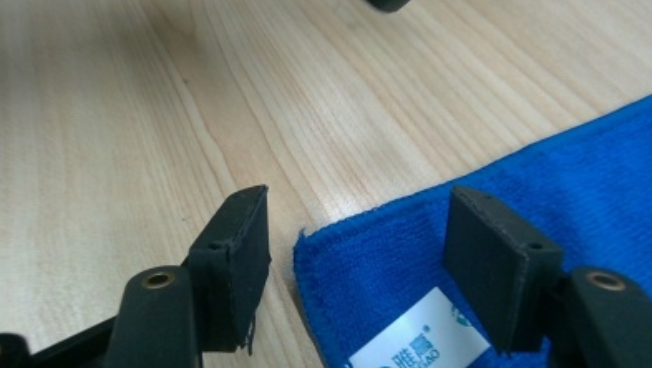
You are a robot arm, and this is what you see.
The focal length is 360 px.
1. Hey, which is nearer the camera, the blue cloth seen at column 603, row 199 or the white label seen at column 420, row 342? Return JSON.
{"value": "white label"}
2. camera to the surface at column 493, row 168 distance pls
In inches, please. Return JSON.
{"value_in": 5.1}
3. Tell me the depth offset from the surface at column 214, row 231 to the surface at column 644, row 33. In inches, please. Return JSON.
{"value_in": 3.7}
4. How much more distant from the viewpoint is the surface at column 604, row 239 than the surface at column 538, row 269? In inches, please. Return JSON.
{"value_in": 1.9}
